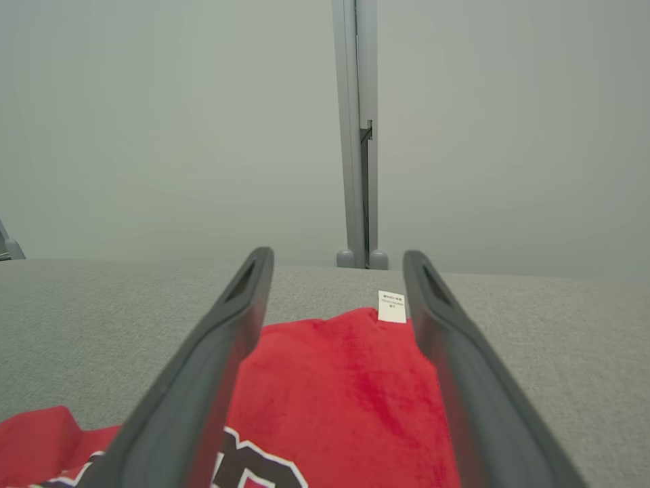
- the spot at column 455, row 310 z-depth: 0.08 m
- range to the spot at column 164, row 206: 0.76 m
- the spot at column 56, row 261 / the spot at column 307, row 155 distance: 0.44 m
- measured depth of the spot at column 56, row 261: 0.52 m
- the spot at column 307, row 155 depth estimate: 0.62 m
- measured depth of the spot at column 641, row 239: 0.54 m
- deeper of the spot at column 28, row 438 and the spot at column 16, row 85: the spot at column 16, row 85
